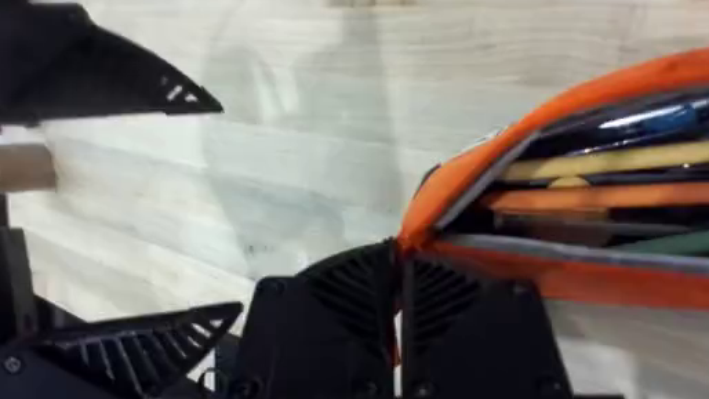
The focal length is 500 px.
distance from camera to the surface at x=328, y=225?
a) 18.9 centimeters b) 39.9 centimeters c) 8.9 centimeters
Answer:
b
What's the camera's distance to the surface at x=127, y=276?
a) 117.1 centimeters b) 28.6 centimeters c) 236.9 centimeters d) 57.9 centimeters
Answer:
d
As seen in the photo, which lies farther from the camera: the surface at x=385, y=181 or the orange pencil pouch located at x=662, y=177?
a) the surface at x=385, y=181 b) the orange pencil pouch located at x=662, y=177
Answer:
a
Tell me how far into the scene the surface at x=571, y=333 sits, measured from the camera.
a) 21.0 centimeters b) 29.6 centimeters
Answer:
b
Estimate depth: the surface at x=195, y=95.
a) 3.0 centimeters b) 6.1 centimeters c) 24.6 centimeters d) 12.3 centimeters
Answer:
c
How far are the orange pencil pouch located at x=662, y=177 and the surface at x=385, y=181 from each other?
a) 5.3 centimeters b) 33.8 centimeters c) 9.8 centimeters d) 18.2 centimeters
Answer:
d
